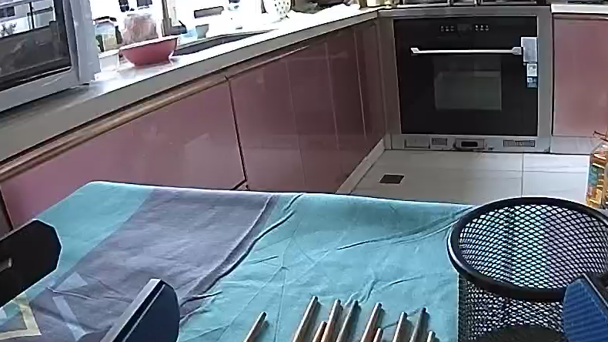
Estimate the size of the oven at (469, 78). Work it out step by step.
Physical size ≈ 82.3 cm
Endpoints: (394, 78), (551, 78)
Size in the image = 551 - 394 = 157 px
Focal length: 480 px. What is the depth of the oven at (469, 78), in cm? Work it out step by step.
Depth = focal length * physical size / size in the image = 480 * 82.3 / 157 = 251.6 cm
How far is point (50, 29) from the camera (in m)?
0.82
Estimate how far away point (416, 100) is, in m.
2.52
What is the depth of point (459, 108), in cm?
246.9
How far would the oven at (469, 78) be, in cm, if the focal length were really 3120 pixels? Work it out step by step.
Depth = focal length * physical size / size in the image = 3120 * 82.3 / 157 = 1635.5 cm
